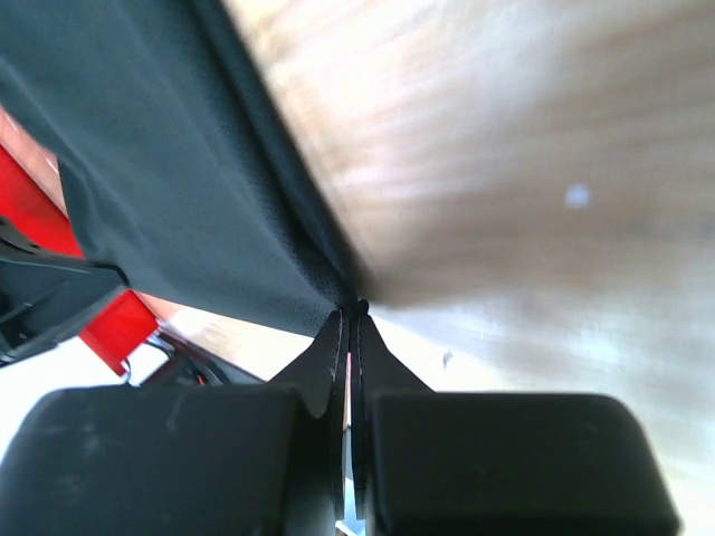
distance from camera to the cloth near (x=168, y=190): 18.3 cm
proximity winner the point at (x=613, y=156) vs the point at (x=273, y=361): the point at (x=613, y=156)
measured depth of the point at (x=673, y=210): 6.7 cm
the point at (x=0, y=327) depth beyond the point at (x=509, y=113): 19.8 cm
